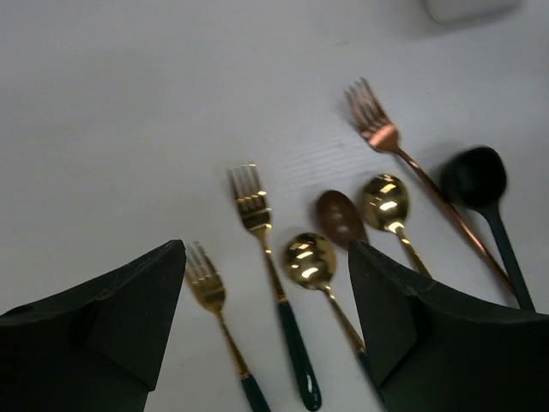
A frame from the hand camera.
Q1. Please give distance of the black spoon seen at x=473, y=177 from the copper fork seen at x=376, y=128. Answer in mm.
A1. Close to 83 mm.

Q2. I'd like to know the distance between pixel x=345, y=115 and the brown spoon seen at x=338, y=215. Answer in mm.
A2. Best guess: 86 mm.

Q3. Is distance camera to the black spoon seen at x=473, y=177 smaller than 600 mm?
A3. yes

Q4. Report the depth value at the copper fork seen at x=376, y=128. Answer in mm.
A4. Somewhere near 271 mm.

